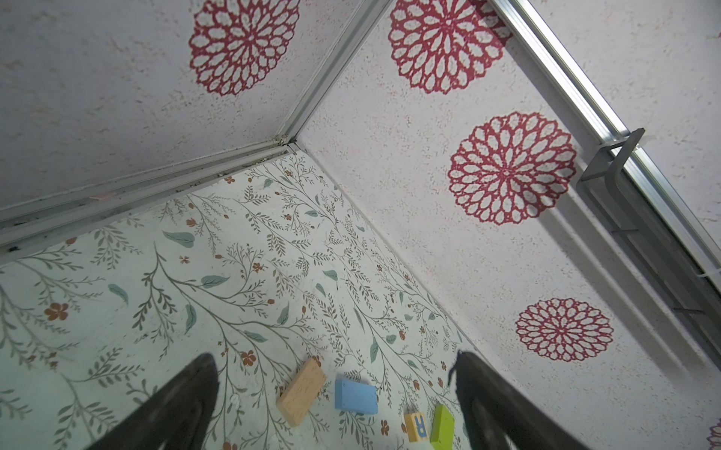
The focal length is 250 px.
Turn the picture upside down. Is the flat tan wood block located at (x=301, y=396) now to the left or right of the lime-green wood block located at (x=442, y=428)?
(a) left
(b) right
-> (b) right
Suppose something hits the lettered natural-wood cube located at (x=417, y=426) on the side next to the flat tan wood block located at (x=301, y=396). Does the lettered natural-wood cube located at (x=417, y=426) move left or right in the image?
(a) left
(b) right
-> (b) right
